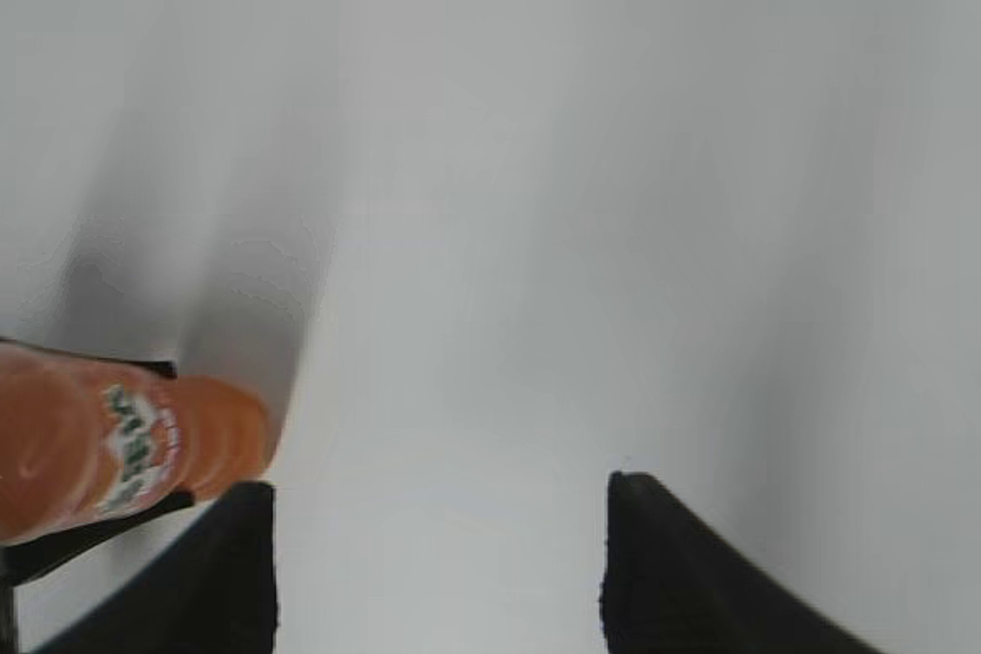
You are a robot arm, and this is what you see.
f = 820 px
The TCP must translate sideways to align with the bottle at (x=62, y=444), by 4in left.
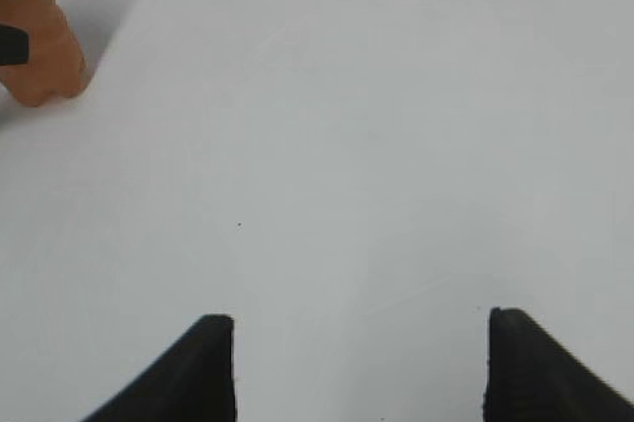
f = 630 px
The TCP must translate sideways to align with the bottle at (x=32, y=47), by 8in left.
